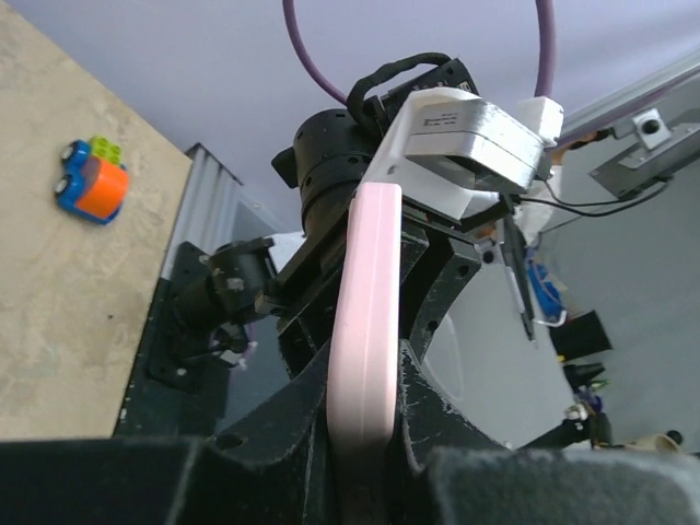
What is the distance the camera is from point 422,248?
204mm

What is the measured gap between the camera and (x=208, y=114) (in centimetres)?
73.2

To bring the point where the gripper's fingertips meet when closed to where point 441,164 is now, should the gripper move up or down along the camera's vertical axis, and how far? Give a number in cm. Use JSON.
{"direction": "up", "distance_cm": 6.5}

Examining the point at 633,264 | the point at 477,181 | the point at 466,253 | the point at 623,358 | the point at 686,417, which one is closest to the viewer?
the point at 477,181

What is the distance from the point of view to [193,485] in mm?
34

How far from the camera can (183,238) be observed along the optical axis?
65.6 cm

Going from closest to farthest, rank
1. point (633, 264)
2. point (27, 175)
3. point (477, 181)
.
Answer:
point (477, 181), point (27, 175), point (633, 264)

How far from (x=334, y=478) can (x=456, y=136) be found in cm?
13.0

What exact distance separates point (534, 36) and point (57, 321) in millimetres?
675

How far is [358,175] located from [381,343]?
7.14 inches

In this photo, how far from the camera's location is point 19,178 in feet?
1.645

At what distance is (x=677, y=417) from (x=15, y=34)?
2.870m

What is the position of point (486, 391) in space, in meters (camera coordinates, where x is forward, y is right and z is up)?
(2.429, 0.724, -0.681)

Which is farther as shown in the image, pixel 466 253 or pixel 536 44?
pixel 536 44

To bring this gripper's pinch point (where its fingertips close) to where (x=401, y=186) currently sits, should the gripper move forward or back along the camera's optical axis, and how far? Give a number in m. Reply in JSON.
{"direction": "forward", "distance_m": 0.061}

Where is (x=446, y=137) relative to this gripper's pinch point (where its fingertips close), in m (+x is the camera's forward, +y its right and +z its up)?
(0.025, 0.030, 0.072)

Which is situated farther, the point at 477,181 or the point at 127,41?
the point at 127,41

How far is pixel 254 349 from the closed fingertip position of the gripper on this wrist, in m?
0.558

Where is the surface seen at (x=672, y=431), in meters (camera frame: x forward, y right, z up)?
(2.238, 1.649, -0.866)

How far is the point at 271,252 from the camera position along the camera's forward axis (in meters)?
0.537

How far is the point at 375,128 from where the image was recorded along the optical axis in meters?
0.287

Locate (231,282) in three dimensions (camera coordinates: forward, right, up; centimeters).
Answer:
(52.1, -12.7, -2.2)

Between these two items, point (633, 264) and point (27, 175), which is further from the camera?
point (633, 264)

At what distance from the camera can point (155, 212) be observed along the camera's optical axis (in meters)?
0.640

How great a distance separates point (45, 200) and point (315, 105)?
37.9 centimetres

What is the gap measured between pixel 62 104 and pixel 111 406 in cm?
36.2

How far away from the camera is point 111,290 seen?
533mm
